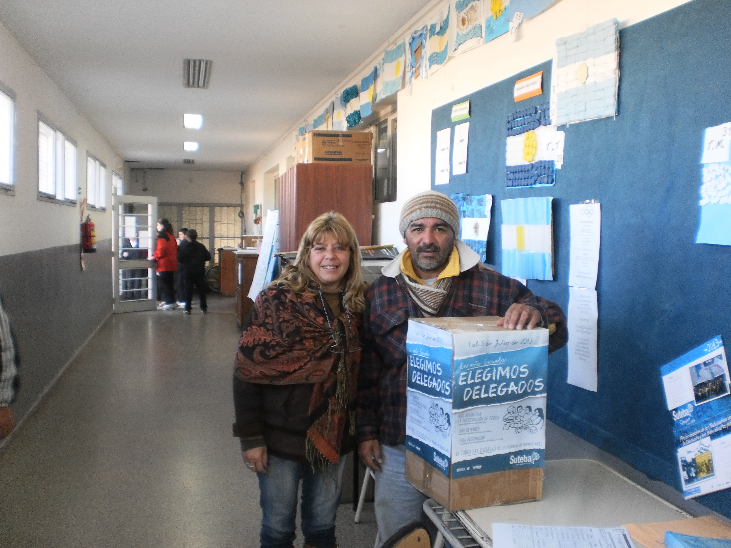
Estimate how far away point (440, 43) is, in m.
4.24
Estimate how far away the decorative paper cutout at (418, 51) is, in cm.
469.9
